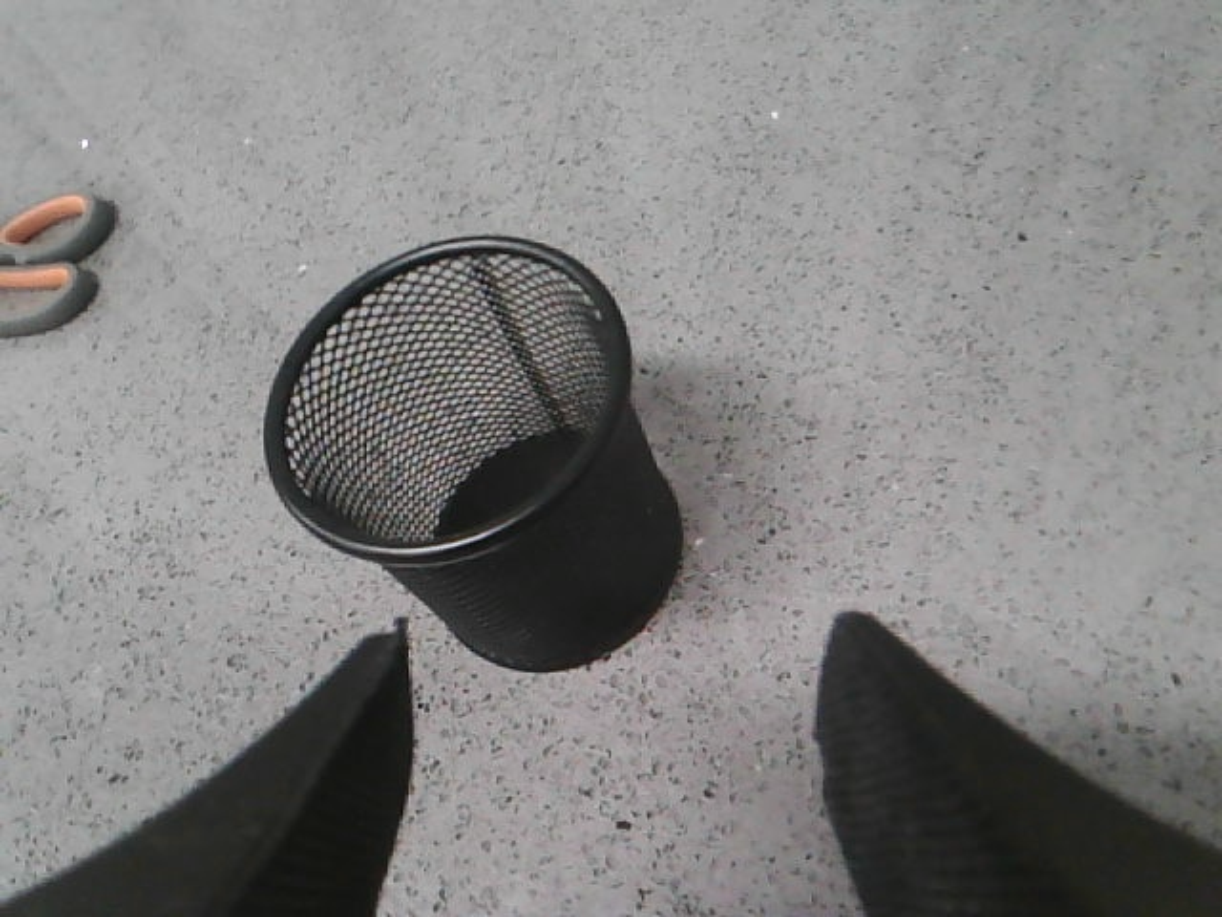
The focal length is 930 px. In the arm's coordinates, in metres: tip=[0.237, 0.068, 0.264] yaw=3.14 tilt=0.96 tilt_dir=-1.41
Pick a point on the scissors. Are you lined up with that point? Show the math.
Scissors: pixel (35, 262)
Spot straight below the gripper: (766, 873)
Offset right in the picture ≈ -0.293 m
Offset up in the picture ≈ 0.269 m
Picture right, in the arm's axes = (cos(yaw), sin(yaw)) = (cos(3.14), sin(3.14)) = (-1.000, 0.002)
Picture up, in the arm's axes = (-sin(yaw), cos(yaw)) = (-0.002, -1.000)
Move = offset right × picture right + offset up × picture up = -0.293 × (-1.000, 0.002) + 0.269 × (-0.002, -1.000) = (0.292, -0.270) m
Target = tip + move = (0.237, 0.068) + (0.292, -0.270) = (0.529, -0.202) m
Length of the move = √(0.292² + (-0.270)²) = 0.398 m
Lined up (within 0.02 m)? 0.398 ≥ 0.02, so no
